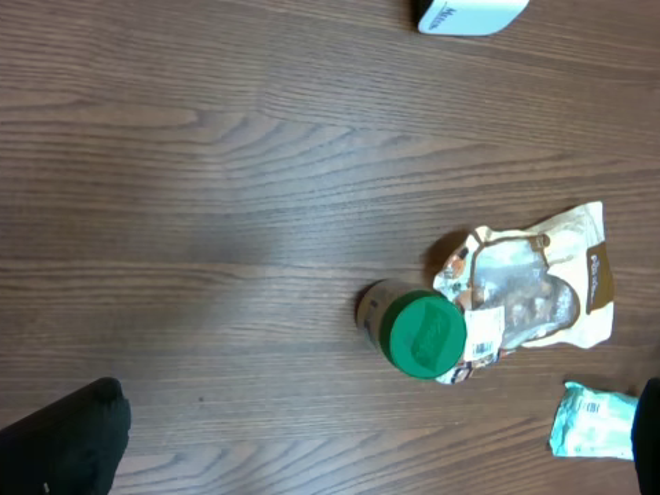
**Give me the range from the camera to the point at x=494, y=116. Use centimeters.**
Depth: 42.7 cm.

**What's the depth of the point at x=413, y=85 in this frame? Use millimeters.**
The camera is 405 mm from the point at x=413, y=85.

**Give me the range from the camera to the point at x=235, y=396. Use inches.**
Roughly 15.3 in from the viewpoint.

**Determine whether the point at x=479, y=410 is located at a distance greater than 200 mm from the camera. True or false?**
true

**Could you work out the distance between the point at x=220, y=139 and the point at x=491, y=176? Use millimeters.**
Roughly 256 mm in a straight line.

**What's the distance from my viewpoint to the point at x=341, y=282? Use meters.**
It's about 0.403 m away.

